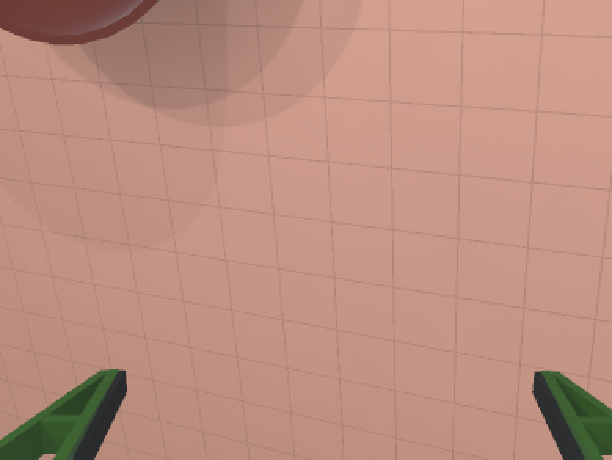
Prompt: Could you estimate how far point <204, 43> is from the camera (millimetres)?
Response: 245 millimetres

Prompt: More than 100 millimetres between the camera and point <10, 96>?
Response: yep

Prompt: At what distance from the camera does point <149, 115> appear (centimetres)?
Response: 26.8 centimetres

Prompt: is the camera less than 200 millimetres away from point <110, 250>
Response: nope

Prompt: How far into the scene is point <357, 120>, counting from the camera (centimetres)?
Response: 23.4 centimetres

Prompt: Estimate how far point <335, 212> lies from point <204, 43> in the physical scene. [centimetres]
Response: 7.3 centimetres

